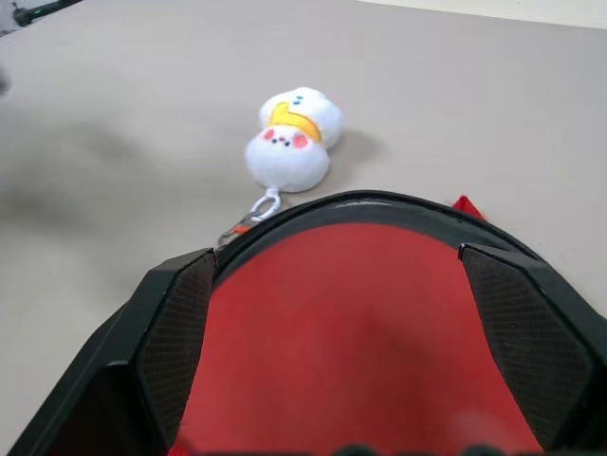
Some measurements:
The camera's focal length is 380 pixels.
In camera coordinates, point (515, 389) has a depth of 7.7 cm.
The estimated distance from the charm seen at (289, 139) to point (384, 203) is 7.3 cm.
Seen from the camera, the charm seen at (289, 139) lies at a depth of 23.7 cm.
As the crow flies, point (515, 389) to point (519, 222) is 17.1 cm.
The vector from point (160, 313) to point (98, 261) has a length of 18.7 cm.
